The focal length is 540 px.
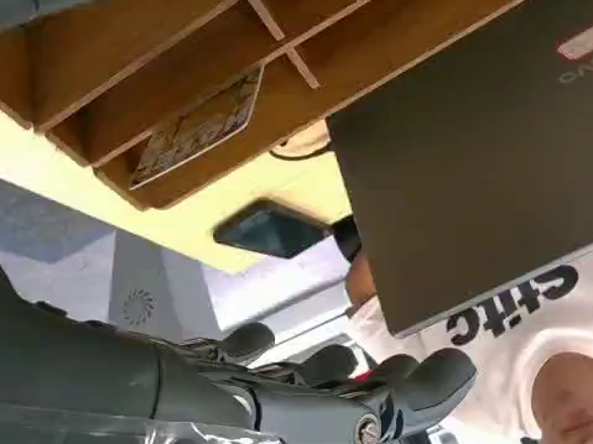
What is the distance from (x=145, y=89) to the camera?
23.3 cm

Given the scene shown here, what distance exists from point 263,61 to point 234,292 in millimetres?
2746

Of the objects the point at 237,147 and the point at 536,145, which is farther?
the point at 536,145

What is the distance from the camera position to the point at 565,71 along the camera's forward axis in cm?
31.6

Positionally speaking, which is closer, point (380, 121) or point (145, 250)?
point (380, 121)

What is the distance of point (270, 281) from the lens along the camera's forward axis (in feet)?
9.63

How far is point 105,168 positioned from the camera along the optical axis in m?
0.24

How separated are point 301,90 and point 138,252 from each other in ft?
3.98

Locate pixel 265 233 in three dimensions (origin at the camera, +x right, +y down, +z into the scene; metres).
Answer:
(-0.034, 0.013, 0.621)

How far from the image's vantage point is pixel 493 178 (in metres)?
0.29

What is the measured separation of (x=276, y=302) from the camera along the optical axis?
10.894 feet

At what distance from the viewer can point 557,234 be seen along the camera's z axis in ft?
0.81

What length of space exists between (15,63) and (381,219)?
19.7 centimetres

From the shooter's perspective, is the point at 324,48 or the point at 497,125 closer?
the point at 324,48

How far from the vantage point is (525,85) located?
324 mm

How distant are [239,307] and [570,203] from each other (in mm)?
2980

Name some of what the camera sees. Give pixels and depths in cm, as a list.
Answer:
- patterned card [198, 129]: 20.3 cm

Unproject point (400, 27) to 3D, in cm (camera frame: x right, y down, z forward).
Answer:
(4.3, -8.0, 21.9)
